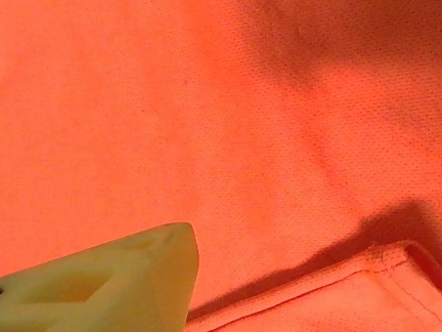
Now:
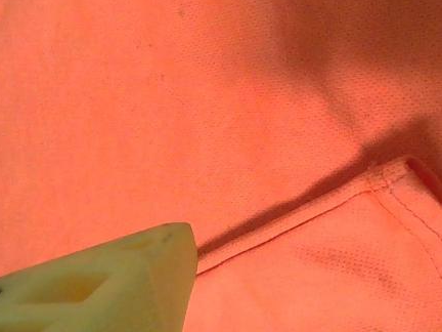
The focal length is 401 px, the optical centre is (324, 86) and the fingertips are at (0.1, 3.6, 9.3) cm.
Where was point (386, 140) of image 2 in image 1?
[383, 217]
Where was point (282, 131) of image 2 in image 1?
[283, 201]
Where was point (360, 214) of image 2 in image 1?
[359, 290]
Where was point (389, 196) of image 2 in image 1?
[388, 279]
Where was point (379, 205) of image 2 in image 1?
[378, 285]
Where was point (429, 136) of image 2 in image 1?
[426, 219]
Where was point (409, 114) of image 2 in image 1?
[406, 193]
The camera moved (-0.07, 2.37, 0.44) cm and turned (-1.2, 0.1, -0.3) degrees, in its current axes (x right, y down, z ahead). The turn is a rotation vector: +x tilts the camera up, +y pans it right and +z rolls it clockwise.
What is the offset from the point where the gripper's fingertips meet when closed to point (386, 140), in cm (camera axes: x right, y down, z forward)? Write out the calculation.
In image 1: (383, 217)
Lens distortion: small
Without the rotation = (383, 217) rotated by (1.2, -0.1, 0.3) degrees = (381, 208)
Shift in y = 208 - 140 = 68 px
Pixels from centre = 208 - 86 = 122 px
Depth = (focal length · move down - pixels from centre · move ahead) / shift = (401 · 2.37 - 122 · 0.44) / 68 = (950.37 - 53.68) / 68 = 896.69 / 68 = 13.2 cm
Right of the camera = (x - centre x) · depth / focal length = (386 - 324) · 13.2 / 401 = 2.0 cm
Down from the camera = (y - centre y) · depth / focal length = (140 - 86) · 13.2 / 401 = 1.8 cm
From the fingertips = (right, down, depth) - fingertips = (2.0, 1.8, 13.2) - (0.1, 3.6, 9.3) = (1.9, -1.8, 3.9) cm
Between the fingers? no
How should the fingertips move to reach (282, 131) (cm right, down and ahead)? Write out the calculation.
In image 1: (283, 201)
Lens distortion: small
Without the rotation = (283, 201) rotated by (1.2, -0.1, 0.3) degrees = (282, 192)
Shift in y = 192 - 131 = 61 px
Pixels from centre = 192 - 86 = 106 px
Depth = (focal length · move down - pixels from centre · move ahead) / shift = (401 · 2.37 - 106 · 0.44) / 61 = (950.37 - 46.64) / 61 = 903.73 / 61 = 14.8 cm
Right of the camera = (x - centre x) · depth / focal length = (282 - 324) · 14.8 / 401 = -1.6 cm
Down from the camera = (y - centre y) · depth / focal length = (131 - 86) · 14.8 / 401 = 1.7 cm
From the fingertips = (right, down, depth) - fingertips = (-1.6, 1.7, 14.8) - (0.1, 3.6, 9.3) = (-1.7, -1.9, 5.5) cm
Between the fingers? no
